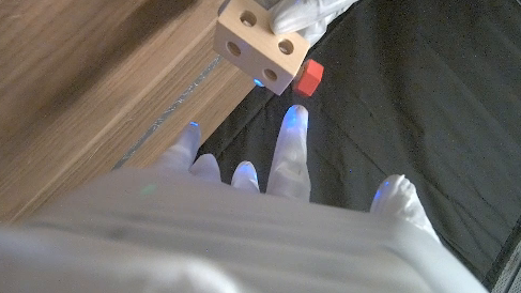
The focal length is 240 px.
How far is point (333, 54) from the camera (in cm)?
70.6
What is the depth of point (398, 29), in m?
0.732
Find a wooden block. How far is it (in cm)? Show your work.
Pixel: (265, 54)
Endpoints: (220, 15), (297, 72)
Size in the image = sqrt((297 - 220)^2 + (72 - 15)^2) = 96 px
Actual size ≈ 6.3 cm
Depth = focal length * actual size / size in the image = 240 * 6.3 / 96 = 15.8 cm
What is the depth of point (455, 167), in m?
0.683
